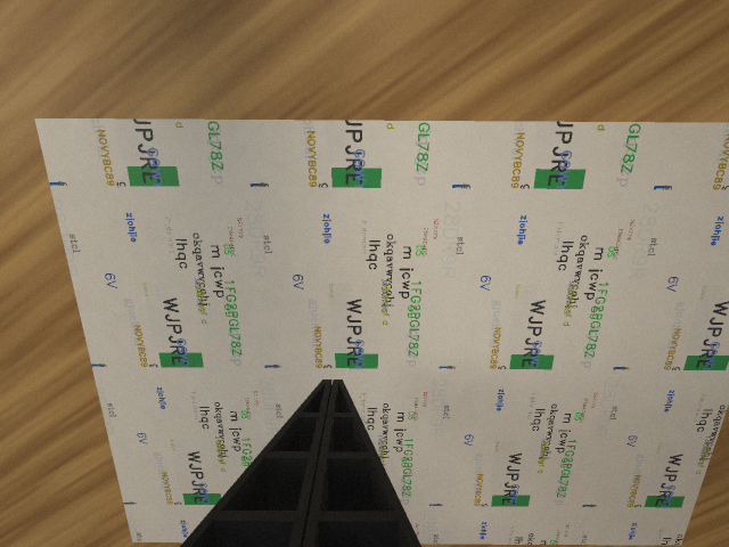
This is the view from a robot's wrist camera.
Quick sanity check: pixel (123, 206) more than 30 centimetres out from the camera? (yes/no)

no

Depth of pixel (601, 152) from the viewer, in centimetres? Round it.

12

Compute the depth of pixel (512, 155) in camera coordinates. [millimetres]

119

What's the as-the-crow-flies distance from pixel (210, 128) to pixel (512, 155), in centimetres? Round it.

12

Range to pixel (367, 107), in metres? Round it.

0.12

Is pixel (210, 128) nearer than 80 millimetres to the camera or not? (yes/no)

no

